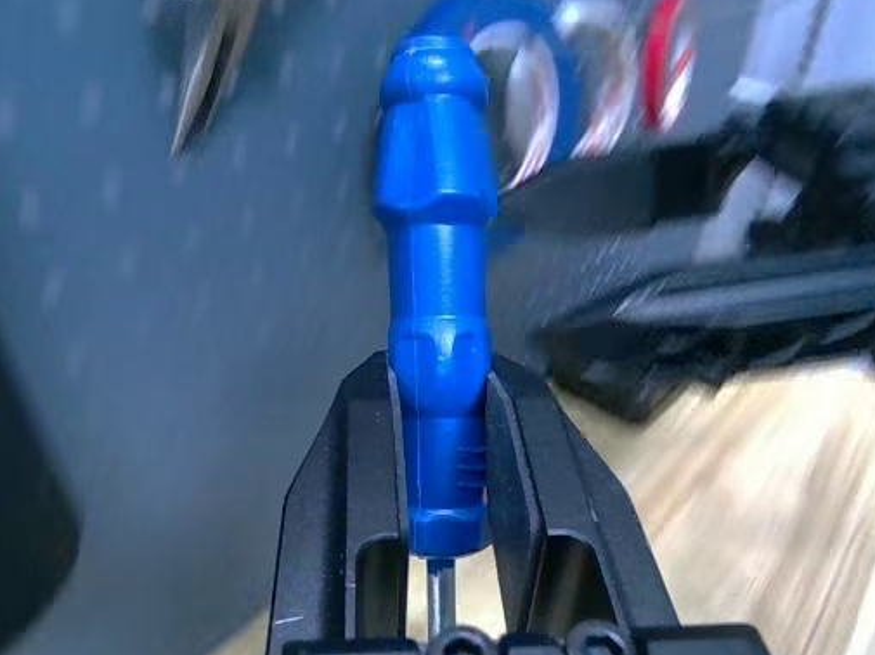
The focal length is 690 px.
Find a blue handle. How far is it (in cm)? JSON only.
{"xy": [435, 172], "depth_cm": 11.9}
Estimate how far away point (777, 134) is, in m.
0.20
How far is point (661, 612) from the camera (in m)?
0.08
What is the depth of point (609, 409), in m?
0.52
